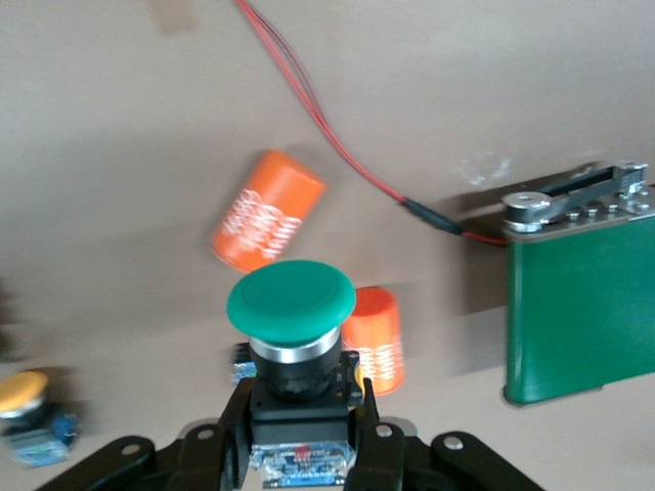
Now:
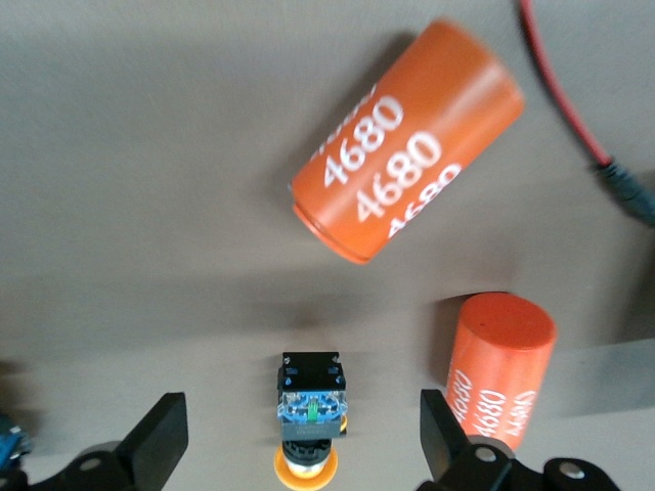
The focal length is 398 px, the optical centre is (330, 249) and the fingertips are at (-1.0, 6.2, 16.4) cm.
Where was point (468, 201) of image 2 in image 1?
[327, 232]
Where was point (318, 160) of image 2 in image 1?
[221, 223]
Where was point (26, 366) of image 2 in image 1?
[73, 369]
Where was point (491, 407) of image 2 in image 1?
[368, 359]
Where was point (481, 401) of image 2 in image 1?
[361, 355]
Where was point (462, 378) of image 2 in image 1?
[349, 342]
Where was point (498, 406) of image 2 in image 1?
[371, 357]
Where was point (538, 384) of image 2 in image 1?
[393, 340]
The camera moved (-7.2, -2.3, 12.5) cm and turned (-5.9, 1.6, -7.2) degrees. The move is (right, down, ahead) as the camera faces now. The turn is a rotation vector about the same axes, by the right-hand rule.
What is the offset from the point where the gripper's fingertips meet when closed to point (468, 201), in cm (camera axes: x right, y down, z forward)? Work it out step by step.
In image 1: (327, 232)
Lens distortion: small
Without the rotation = (327, 232) rotated by (5.9, -1.6, 7.2) degrees = (321, 190)
Parallax in x = 321 - 468 = -147 px
Pixels from centre = 321 - 330 = -9 px
Depth = (focal length · move right - pixels from centre · move ahead) / parallax = (398 · (-7.2) - (-9) · 12.5) / (-147) = (-2865.6 - (-112.5)) / (-147) = -2753.1 / (-147) = 18.7 cm
Right of the camera = (x - centre x) · depth / focal length = (468 - 330) · 18.7 / 398 = 6.5 cm
Down from the camera = (y - centre y) · depth / focal length = (201 - 249) · 18.7 / 398 = -2.3 cm
Offset = (right, down, depth) - fingertips = (6.5, -2.3, 18.7) - (-1.0, 6.2, 16.4) = (7.5, -8.5, 2.3) cm
Between the fingers? no
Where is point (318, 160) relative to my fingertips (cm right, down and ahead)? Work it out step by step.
In image 1: (221, 223)
Lens distortion: small
Without the rotation = (221, 223) rotated by (5.9, -1.6, 7.2) degrees = (214, 167)
Parallax in x = 214 - 318 = -104 px
Pixels from centre = 214 - 330 = -116 px
Depth = (focal length · move right - pixels from centre · move ahead) / parallax = (398 · (-7.2) - (-116) · 12.5) / (-104) = (-2865.6 - (-1450)) / (-104) = -1415.6 / (-104) = 13.6 cm
Right of the camera = (x - centre x) · depth / focal length = (318 - 330) · 13.6 / 398 = -0.4 cm
Down from the camera = (y - centre y) · depth / focal length = (160 - 249) · 13.6 / 398 = -3.0 cm
Offset = (right, down, depth) - fingertips = (-0.4, -3.0, 13.6) - (-1.0, 6.2, 16.4) = (0.6, -9.2, -2.8) cm
Between the fingers? no
